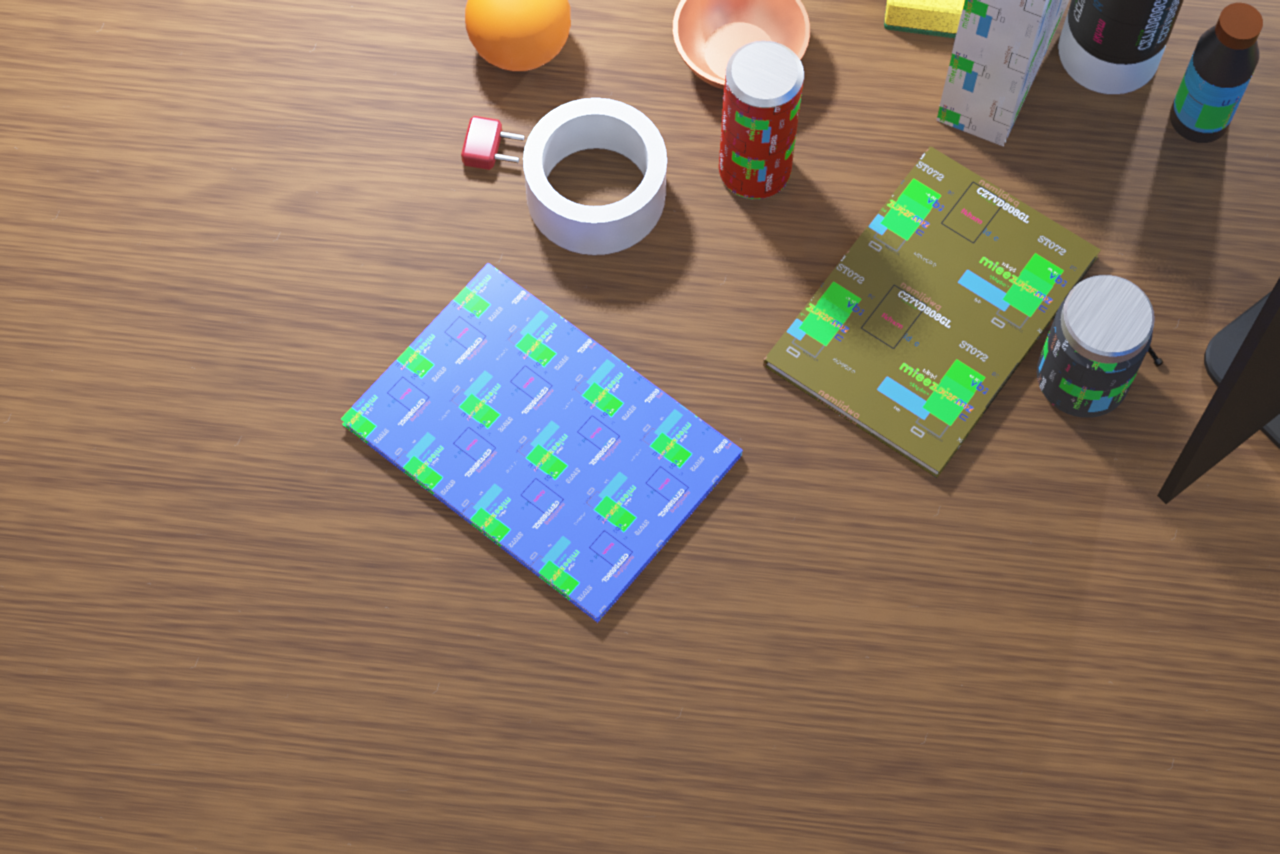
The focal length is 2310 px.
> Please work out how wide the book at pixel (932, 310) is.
Something like 0.15 m.
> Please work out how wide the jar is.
Something like 0.06 m.
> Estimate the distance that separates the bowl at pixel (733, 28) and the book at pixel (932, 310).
Close to 0.28 m.
